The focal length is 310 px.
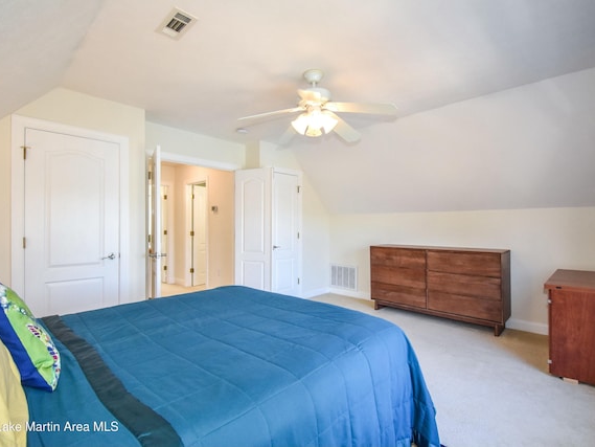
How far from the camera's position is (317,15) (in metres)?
1.88

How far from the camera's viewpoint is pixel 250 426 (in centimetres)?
98

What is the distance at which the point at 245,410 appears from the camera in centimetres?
100

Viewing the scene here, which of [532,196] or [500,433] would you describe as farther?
[532,196]

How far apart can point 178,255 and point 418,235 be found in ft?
15.4

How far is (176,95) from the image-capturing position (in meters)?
3.01

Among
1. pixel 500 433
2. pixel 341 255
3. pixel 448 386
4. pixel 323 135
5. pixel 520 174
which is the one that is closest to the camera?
pixel 500 433

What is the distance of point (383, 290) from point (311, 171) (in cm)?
216

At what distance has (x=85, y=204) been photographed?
9.79 ft

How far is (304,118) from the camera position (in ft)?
8.42

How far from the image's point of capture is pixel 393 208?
4.87m

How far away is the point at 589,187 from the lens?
328 centimetres

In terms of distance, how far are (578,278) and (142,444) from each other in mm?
3594

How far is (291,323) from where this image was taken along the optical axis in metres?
1.79

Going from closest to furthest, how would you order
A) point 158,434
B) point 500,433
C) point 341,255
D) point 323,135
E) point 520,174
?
point 158,434
point 500,433
point 520,174
point 323,135
point 341,255

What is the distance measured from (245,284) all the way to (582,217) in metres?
4.13

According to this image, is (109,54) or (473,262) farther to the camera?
(473,262)

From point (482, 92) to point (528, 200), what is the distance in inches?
60.3

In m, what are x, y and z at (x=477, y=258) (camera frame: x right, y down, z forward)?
(2.09, 0.40, 3.71)

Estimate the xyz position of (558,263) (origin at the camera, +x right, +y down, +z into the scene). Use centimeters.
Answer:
(293, 45, 361)

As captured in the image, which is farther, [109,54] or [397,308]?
[397,308]

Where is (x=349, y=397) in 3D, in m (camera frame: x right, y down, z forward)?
(0.22, 0.74, 1.33)

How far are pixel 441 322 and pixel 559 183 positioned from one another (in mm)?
2038
